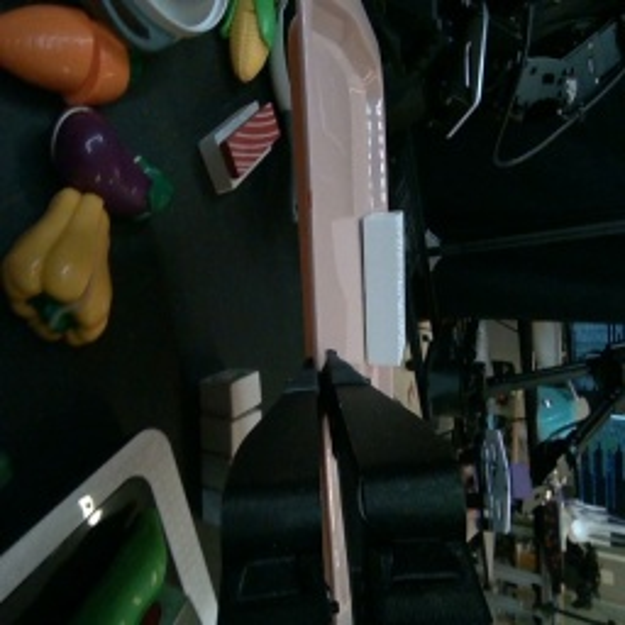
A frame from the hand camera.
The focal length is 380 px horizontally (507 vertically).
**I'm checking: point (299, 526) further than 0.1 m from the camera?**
Nope.

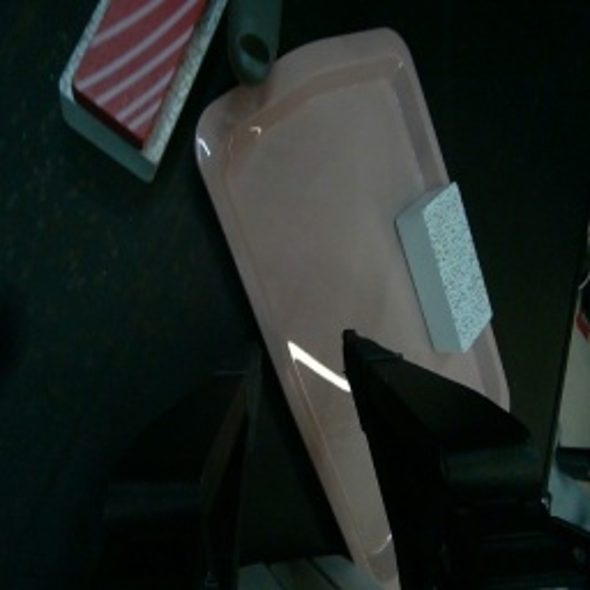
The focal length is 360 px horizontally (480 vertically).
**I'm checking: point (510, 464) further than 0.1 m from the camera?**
Nope.

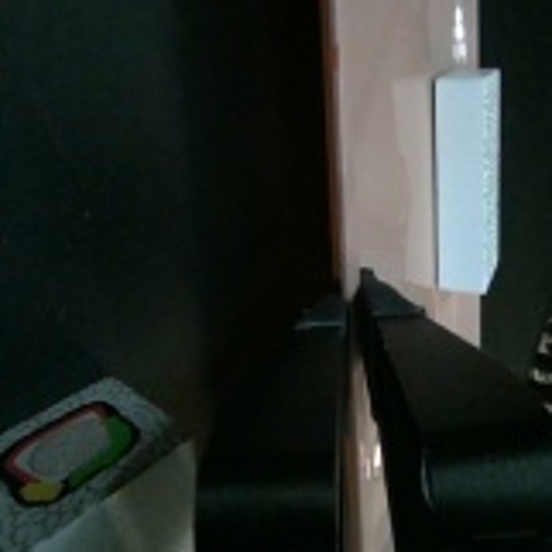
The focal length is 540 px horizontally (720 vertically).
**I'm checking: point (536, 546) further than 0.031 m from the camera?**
Yep.

